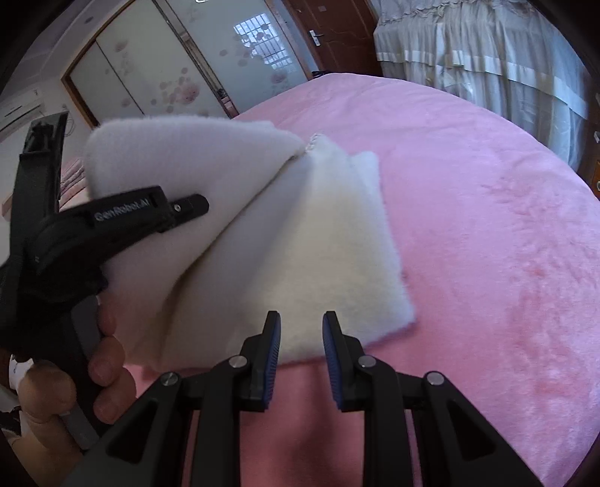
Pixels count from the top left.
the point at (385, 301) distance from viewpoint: 138 millimetres
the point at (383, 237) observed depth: 168 millimetres
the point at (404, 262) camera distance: 156 millimetres
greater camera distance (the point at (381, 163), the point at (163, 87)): The point at (163, 87)
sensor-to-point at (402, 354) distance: 117 millimetres
